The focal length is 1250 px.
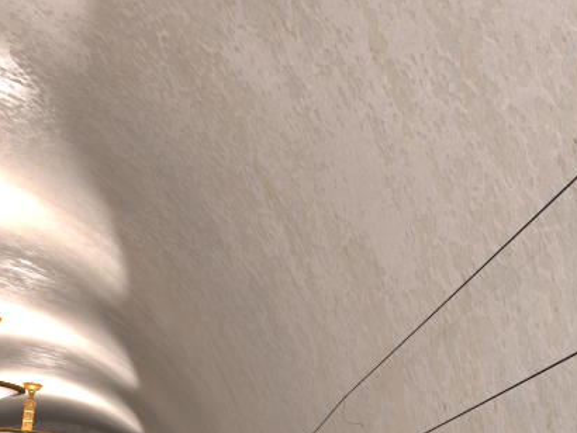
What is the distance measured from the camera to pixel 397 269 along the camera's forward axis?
10.3 ft

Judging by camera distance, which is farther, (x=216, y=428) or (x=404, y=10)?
(x=216, y=428)

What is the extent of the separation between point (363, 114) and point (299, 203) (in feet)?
3.33

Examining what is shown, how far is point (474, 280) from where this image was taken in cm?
258

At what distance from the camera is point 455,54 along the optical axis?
7.64ft

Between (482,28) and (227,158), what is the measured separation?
2437 mm

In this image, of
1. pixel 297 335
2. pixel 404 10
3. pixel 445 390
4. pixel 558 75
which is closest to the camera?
pixel 558 75

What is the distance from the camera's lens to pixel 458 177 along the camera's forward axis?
2516 millimetres

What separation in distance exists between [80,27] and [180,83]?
65 cm

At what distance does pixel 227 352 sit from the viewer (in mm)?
7059

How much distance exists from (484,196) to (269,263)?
248cm

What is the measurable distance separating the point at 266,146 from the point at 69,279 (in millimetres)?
6365

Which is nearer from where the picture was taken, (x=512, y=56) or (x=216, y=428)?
(x=512, y=56)

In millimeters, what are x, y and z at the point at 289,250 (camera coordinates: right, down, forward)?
(1, 122, 4396)

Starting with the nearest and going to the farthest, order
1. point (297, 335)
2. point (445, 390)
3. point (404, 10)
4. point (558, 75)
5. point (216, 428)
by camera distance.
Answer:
1. point (558, 75)
2. point (404, 10)
3. point (445, 390)
4. point (297, 335)
5. point (216, 428)

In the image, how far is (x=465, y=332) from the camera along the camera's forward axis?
272 centimetres

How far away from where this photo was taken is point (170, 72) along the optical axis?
4.46 m

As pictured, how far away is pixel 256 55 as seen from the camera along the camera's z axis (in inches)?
141

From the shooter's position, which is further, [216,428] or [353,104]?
[216,428]

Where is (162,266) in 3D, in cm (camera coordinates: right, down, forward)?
(-74, 29, 727)

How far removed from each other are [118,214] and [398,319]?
13.3ft

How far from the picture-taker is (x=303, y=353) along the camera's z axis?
4.88 m

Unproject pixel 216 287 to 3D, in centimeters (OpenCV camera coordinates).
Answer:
(-37, 36, 628)
